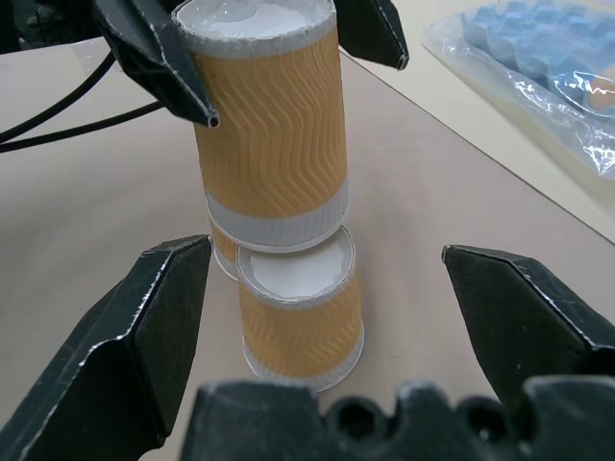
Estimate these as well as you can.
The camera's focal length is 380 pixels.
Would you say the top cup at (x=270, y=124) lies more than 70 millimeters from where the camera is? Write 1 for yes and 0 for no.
1

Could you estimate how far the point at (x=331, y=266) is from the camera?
15.9 centimeters.

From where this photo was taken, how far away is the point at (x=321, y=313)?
15.8 centimeters.

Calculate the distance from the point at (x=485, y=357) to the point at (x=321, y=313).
8.1 centimeters.

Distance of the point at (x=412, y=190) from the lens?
29.3 centimeters.

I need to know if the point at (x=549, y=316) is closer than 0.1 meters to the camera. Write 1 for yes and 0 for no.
1

